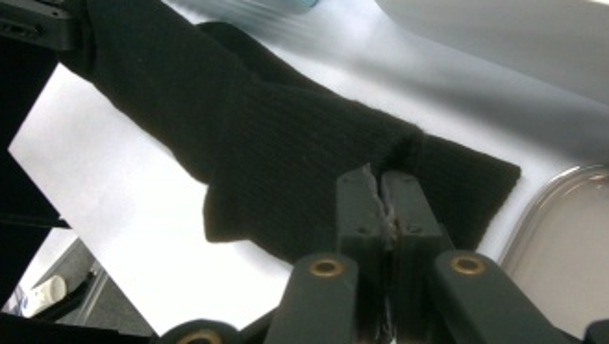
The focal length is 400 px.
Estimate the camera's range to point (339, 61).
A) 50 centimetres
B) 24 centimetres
B)
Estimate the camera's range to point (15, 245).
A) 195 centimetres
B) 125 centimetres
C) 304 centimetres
B)
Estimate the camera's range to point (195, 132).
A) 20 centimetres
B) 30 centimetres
A)
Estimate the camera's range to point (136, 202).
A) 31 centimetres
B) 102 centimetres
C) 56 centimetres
A)
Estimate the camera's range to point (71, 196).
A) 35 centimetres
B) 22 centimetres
A)
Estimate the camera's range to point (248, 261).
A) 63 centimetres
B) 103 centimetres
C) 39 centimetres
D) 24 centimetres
D)
